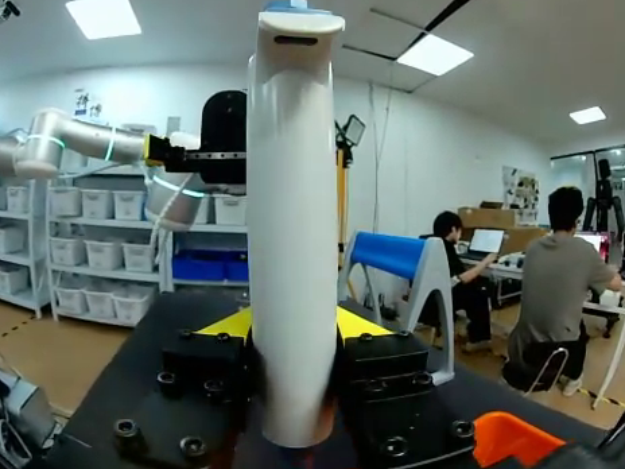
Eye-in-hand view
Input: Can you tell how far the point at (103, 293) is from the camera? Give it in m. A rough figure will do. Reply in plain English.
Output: That's 1.8 m.
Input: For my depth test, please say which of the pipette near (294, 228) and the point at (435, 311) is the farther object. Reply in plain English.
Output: The point at (435, 311) is farther.
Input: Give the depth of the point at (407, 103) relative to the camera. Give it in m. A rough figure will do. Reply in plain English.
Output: Looks like 3.1 m.
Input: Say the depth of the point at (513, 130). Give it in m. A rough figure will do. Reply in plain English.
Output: Close to 3.8 m.
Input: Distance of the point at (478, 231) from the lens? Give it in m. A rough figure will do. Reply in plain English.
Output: It's 2.2 m away.
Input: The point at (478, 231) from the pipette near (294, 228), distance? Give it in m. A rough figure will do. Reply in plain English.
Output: Somewhere around 2.6 m.
